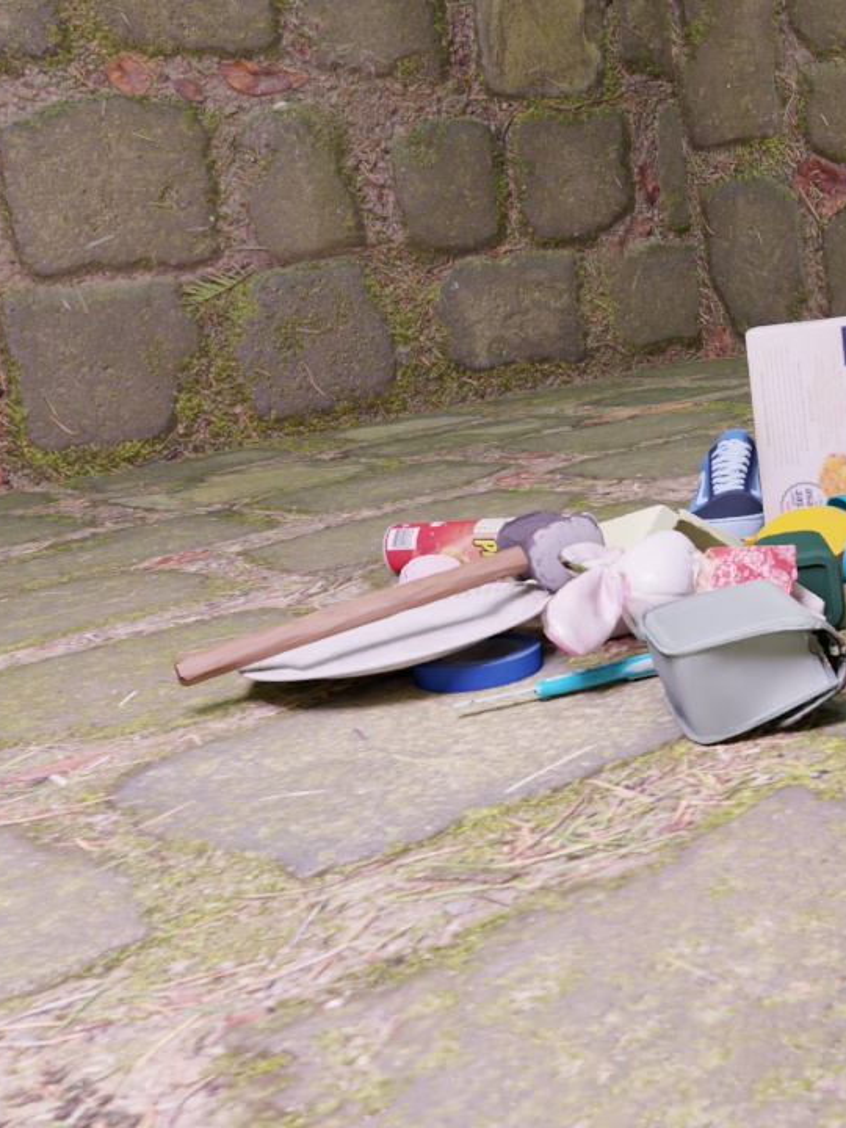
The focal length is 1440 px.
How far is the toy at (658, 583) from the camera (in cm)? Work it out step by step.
Edge pixels: (543, 610), (796, 565)
Physical span across the line of sight ≈ 17.8 cm
Span in the image = √((796 − 543)² + (610 − 565)²) = 257 px
Depth = focal length × physical span / span in the image = 1440 × 17.8 / 257 = 99.7 cm
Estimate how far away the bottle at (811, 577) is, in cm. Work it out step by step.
Edge pixels: (756, 539), (842, 628)
Physical span across the line of sight ≈ 9.5 cm
Span in the image = √((842 − 756)² + (628 − 539)²) = 124 px
Depth = focal length × physical span / span in the image = 1440 × 9.5 / 124 = 110.3 cm
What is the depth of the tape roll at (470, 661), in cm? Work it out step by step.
Edge pixels: (416, 684), (543, 649)
Physical span across the line of sight ≈ 9.6 cm
Span in the image = √((543 − 416)² + (684 − 649)²) = 132 px
Depth = focal length × physical span / span in the image = 1440 × 9.6 / 132 = 104.7 cm
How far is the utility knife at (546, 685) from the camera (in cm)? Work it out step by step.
Edge pixels: (457, 707), (653, 663)
Physical span across the line of sight ≈ 13.5 cm
Span in the image = √((653 − 457)² + (707 − 663)²) = 201 px
Depth = focal length × physical span / span in the image = 1440 × 13.5 / 201 = 96.7 cm
